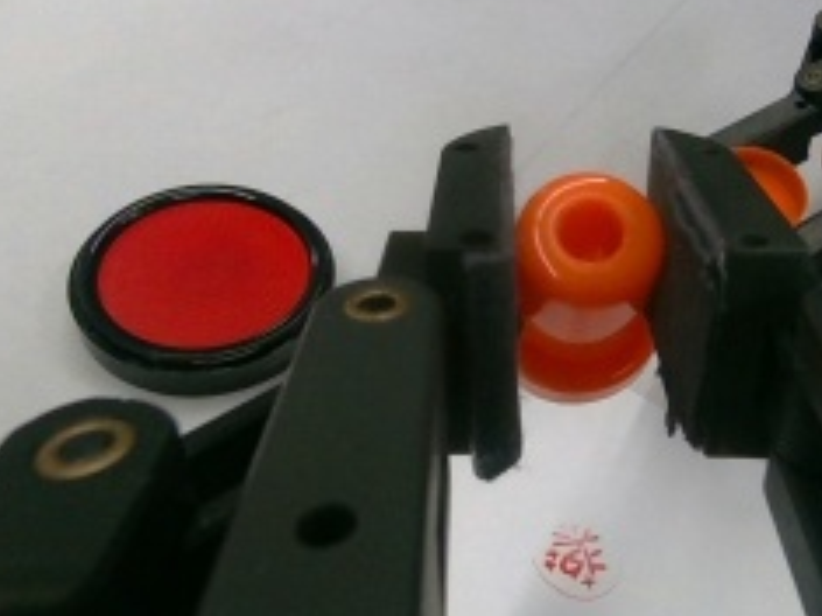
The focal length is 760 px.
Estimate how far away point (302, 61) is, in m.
0.305
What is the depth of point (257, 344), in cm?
19.6
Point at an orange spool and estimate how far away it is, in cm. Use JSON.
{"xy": [585, 222], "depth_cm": 10.3}
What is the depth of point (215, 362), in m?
0.191
